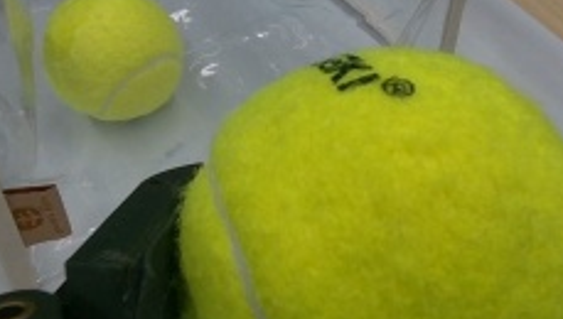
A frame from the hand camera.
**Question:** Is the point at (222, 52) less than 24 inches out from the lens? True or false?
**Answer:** True.

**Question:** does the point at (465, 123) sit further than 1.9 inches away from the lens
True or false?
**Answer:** True.

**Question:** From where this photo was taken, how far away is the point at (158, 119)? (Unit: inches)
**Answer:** 11.7 inches, roughly.

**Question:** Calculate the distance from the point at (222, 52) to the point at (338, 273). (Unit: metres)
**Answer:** 0.283 metres or so.

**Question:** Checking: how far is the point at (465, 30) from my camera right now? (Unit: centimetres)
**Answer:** Roughly 34.7 centimetres.

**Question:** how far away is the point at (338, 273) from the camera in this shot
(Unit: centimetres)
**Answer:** Around 6.1 centimetres.

